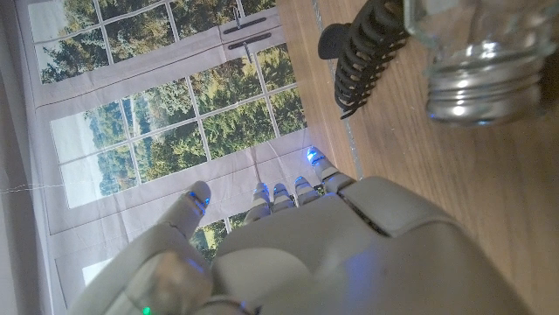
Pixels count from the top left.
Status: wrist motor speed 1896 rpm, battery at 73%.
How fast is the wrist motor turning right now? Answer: 1896 rpm
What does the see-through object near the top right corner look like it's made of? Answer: It looks like it's made of clear glass or clear plastic.
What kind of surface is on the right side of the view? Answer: A wood-look surface
Distance from camera: which is greater, the surface at [461, 136] or the surface at [427, 196]? Answer: surface at [427, 196]
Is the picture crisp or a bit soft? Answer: A bit soft and hazy
